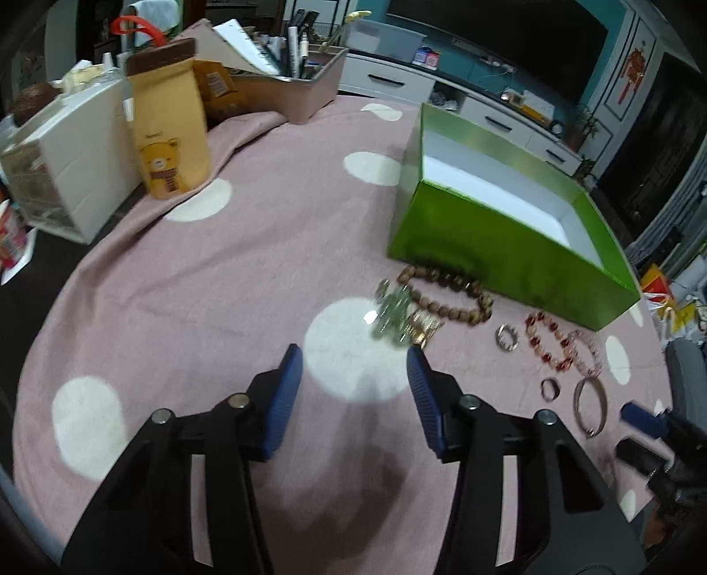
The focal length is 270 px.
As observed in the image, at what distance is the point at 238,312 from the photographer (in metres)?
0.156

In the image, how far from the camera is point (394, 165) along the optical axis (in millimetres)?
296

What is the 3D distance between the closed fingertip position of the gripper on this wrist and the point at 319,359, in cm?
3.0

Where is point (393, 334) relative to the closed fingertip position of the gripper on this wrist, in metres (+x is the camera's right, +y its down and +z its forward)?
(0.026, -0.001, 0.039)

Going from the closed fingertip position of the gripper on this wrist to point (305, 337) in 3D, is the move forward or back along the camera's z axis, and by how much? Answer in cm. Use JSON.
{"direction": "forward", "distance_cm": 2.7}

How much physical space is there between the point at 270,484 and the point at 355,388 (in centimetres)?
7.3

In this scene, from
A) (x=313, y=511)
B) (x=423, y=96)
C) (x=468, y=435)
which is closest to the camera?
(x=468, y=435)

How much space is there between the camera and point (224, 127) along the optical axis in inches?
9.95

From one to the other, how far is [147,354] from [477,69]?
2313 millimetres

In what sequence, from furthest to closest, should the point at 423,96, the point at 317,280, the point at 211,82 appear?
the point at 423,96 → the point at 211,82 → the point at 317,280

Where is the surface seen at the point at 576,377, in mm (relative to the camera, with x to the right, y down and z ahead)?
(210, 91, 178)

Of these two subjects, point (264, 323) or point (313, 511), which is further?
point (264, 323)

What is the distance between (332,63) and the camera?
299mm

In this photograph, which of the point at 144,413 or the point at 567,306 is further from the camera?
the point at 567,306

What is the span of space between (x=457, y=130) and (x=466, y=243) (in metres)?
0.201

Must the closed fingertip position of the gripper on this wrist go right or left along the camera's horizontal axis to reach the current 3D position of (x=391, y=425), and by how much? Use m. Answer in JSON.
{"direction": "right", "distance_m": 0.022}

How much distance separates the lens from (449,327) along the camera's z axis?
0.182 metres

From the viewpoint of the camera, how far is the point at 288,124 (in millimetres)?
313

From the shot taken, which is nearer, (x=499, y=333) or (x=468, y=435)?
(x=468, y=435)

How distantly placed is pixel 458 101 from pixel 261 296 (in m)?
1.959

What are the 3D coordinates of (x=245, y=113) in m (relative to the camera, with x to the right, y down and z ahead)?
(-0.142, -0.220, 0.289)

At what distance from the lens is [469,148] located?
30.0cm

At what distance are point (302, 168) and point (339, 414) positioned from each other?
0.224 m

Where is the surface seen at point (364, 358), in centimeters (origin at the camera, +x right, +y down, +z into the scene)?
(0.7, 4.7, 15.7)

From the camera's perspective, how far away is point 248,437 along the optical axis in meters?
0.063

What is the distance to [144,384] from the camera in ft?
0.374

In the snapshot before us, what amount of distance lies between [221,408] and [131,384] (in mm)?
103
